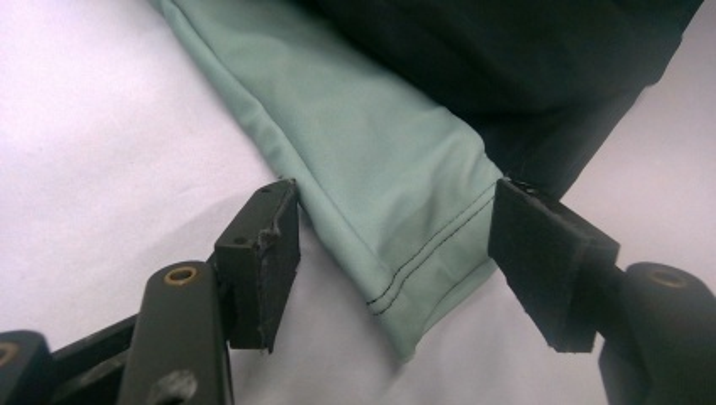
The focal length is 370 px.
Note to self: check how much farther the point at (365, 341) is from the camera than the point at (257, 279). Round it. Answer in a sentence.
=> Along the optical axis, the point at (365, 341) is offset behind the point at (257, 279) by 3 cm.
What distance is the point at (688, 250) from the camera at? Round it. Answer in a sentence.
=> From the lens, the point at (688, 250) is about 12 cm away.
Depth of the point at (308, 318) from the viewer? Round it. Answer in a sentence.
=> The camera sees the point at (308, 318) at a depth of 10 cm.
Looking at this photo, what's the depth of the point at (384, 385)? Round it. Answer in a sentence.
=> The distance between the lens and the point at (384, 385) is 9 cm.
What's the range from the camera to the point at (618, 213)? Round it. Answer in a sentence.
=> Measured from the camera, the point at (618, 213) is 13 cm away.
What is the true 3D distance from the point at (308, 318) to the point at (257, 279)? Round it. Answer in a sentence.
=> Going straight from the point at (308, 318) to the point at (257, 279) covers 4 cm.
